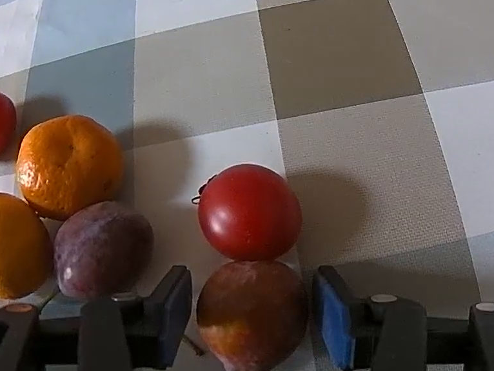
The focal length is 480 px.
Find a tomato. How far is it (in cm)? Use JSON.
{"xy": [249, 211], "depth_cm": 15.4}
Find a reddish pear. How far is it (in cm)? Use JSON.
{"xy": [251, 317], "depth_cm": 13.6}
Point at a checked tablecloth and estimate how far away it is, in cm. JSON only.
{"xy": [306, 8], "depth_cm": 22.3}
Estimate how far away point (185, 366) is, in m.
0.16
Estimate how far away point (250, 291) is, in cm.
14.0
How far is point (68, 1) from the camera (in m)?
0.26
